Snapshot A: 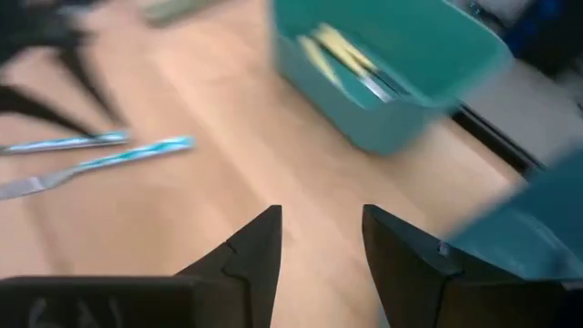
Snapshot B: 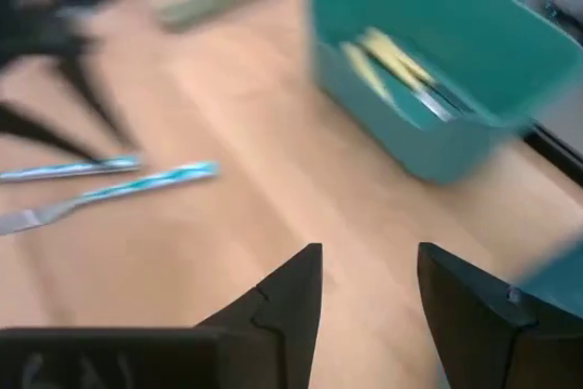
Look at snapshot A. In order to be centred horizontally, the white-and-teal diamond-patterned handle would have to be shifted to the right.
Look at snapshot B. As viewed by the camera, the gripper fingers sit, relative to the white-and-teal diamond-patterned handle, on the right.
